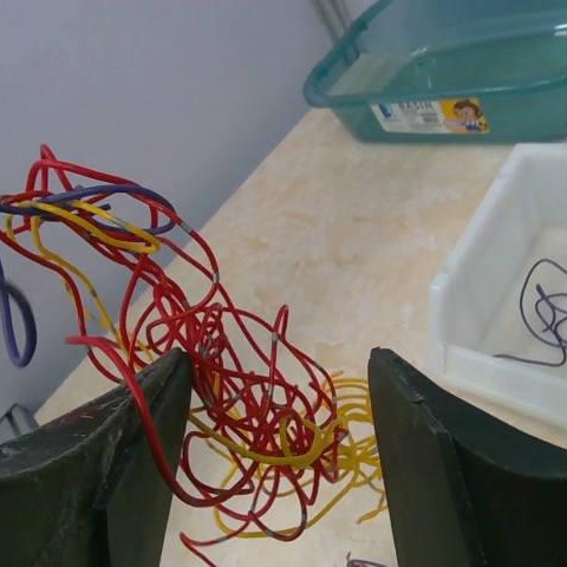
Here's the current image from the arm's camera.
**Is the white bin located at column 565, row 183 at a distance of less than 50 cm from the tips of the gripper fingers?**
yes

